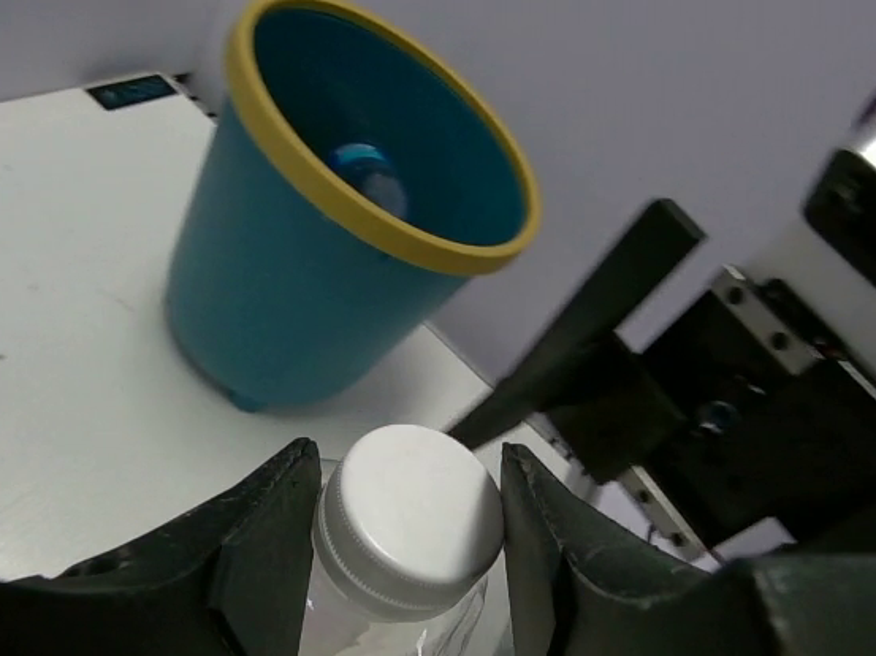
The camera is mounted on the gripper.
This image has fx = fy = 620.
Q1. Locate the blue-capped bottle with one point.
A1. (x=363, y=167)

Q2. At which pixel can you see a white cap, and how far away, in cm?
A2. (x=414, y=507), 13.4 cm

